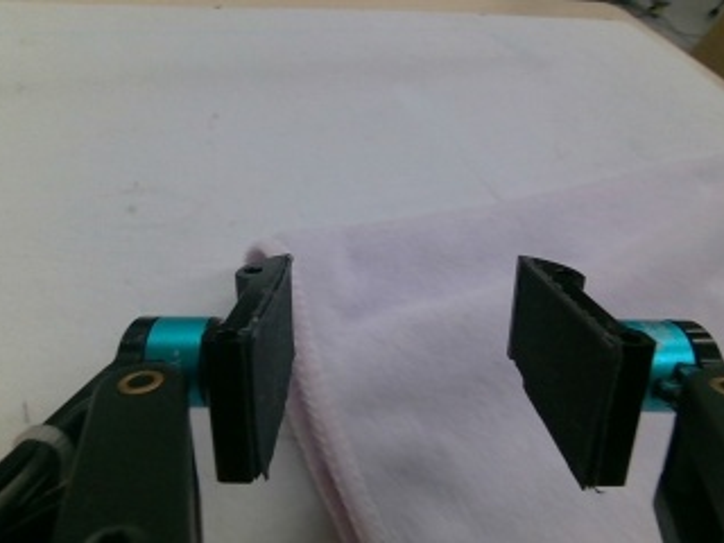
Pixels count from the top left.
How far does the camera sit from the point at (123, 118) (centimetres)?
Approximately 18.7 centimetres

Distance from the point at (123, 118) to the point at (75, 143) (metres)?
Approximately 0.022 metres

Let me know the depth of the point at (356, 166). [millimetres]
Approximately 210 millimetres

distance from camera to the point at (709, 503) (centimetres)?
Approximately 6.3 centimetres

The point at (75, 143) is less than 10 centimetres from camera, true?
No

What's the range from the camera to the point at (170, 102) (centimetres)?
Approximately 20.1 centimetres

